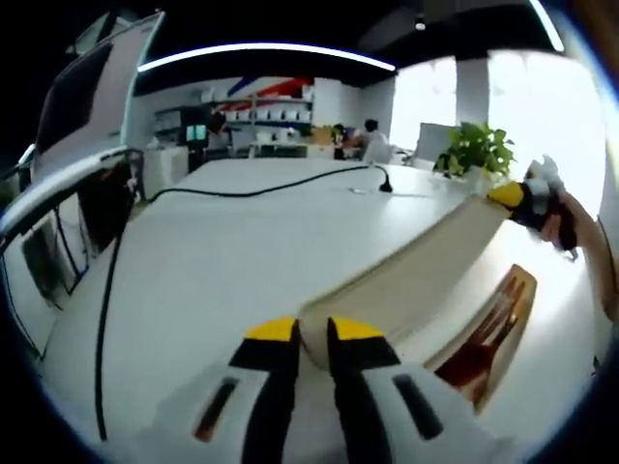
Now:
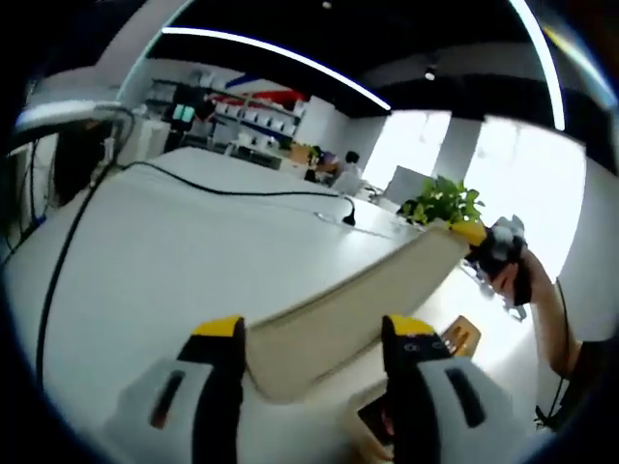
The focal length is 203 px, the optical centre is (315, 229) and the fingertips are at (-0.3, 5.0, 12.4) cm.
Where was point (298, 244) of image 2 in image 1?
[340, 223]
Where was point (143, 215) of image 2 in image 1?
[179, 237]
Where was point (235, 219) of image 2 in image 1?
[271, 216]
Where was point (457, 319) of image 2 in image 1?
[512, 269]
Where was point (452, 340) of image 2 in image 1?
[509, 293]
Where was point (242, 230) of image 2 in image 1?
[280, 225]
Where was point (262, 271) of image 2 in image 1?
[308, 258]
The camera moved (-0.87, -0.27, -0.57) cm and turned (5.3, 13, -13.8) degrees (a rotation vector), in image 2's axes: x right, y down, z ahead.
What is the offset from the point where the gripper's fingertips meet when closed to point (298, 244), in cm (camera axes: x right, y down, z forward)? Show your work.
Match in image 1: (340, 223)
Lens distortion: small
With the camera's turn undone = (340, 223) rotated by (-5.3, -13, 13.8) degrees = (293, 242)
Parallax in x = 293 - 298 = -5 px, too small to triangulate
Depth ≈ 28.8 cm
Right of the camera = (x - centre x) * depth / focal length = (298 - 315) * 28.8 / 203 = -2.4 cm
Down from the camera = (y - centre y) * depth / focal length = (244 - 229) * 28.8 / 203 = 2.1 cm
Offset = (right, down, depth) - fingertips = (-2.4, 2.1, 28.8) - (-0.3, 5.0, 12.4) = (-2.1, -2.9, 16.4) cm
Between the fingers? no
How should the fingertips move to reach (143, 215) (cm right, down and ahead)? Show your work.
Match in image 1: (179, 237)
Lens distortion: too large to triangulate
Depth ≈ 17.5 cm
Right of the camera ≈ -20.3 cm
Down from the camera ≈ -1.7 cm
Offset = (right, down, depth) - fingertips = (-20.3, -1.7, 17.5) - (-0.3, 5.0, 12.4) = (-20.0, -6.7, 5.1) cm
Between the fingers? no
